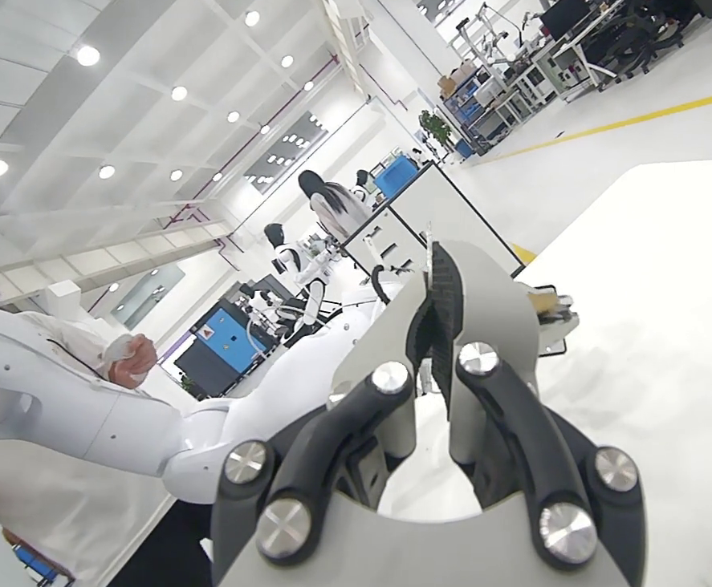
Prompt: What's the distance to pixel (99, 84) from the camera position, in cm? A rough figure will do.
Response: Roughly 367 centimeters

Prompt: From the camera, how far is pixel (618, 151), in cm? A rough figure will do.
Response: Roughly 248 centimeters

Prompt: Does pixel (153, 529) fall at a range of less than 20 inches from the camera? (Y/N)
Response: N

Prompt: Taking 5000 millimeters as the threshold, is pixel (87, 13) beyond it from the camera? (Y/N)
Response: N

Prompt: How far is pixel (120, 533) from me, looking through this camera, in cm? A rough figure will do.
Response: Roughly 82 centimeters

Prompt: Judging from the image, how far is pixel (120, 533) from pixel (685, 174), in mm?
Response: Roughly 1186 millimeters

